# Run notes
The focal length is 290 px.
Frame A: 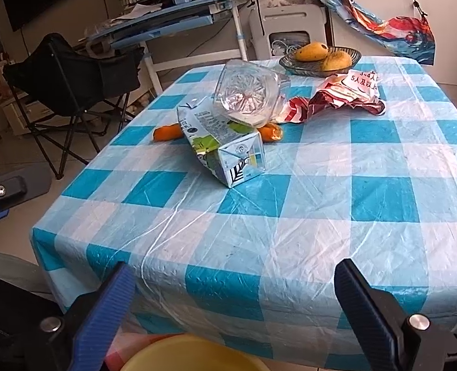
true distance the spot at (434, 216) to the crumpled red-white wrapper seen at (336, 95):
15.9 centimeters
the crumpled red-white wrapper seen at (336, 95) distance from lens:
27.4 centimeters
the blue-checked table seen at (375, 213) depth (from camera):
19.6 centimeters
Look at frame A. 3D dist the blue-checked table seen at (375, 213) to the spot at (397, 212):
1.8 centimeters
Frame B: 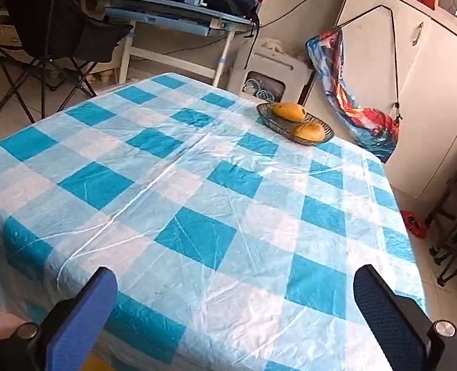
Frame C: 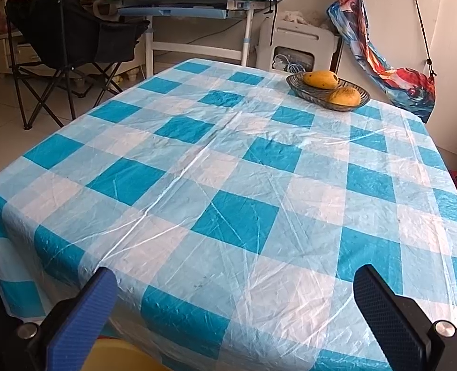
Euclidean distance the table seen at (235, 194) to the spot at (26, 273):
24.1 centimeters
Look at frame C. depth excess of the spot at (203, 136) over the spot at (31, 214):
12.1 centimeters
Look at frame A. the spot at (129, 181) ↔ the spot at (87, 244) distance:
9.4 centimeters
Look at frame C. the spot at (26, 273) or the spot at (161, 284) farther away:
The spot at (26, 273)
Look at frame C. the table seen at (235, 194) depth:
24.5 centimeters
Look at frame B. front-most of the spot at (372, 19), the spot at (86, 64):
The spot at (372, 19)
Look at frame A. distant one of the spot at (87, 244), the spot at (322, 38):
The spot at (322, 38)
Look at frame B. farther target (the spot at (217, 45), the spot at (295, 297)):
The spot at (217, 45)
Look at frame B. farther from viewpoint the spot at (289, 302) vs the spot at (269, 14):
The spot at (269, 14)
